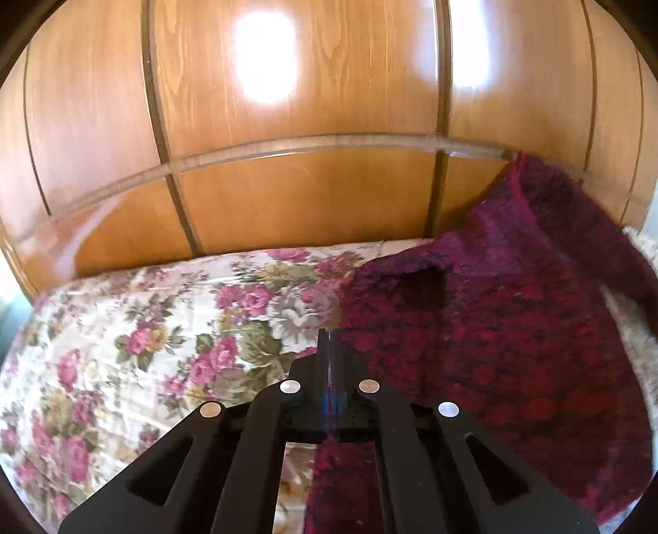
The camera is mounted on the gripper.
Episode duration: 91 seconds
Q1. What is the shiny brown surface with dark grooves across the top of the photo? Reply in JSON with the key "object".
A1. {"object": "wooden panelling"}

Q2. Nearer to camera: the glossy wooden panels @ 287,197, or the dark red cloth @ 513,336?
A2. The dark red cloth

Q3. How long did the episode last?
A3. The episode lasted 91 seconds.

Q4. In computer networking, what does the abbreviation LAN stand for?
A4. Local area network

Q5. distance camera the bedspread @ 164,328
A5. 23.0 centimetres

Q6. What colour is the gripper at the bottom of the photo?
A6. Black

Q7. Find the distance between pixel 388,405 and the camera.
A7. 6.8 centimetres

Q8. Depth estimate for pixel 279,165, please.
A8. 30.3 centimetres

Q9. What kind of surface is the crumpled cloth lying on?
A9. It is lying on a light fabric surface with a floral print, like a bedspread.

